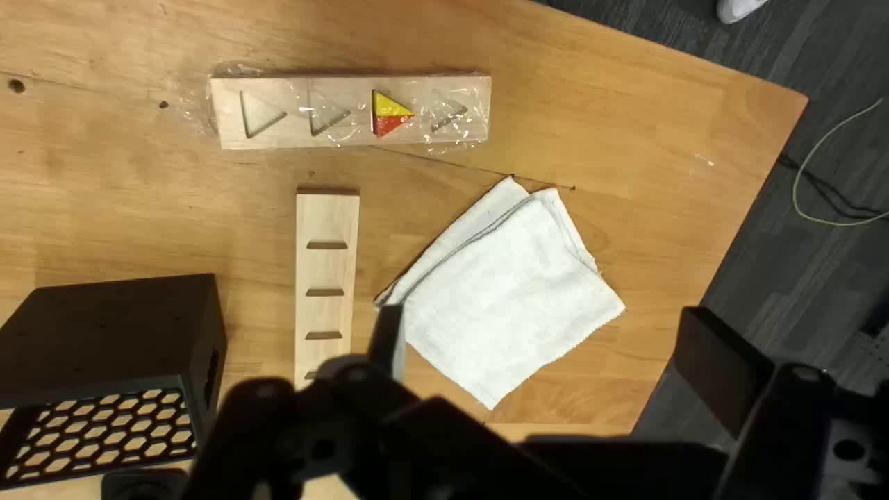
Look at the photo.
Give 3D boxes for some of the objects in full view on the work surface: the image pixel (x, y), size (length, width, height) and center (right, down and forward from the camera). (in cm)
1. wooden block with slots: [255, 112]; [21.3, 5.5, 2.9]; [-6.6, -10.9, 40.3] cm

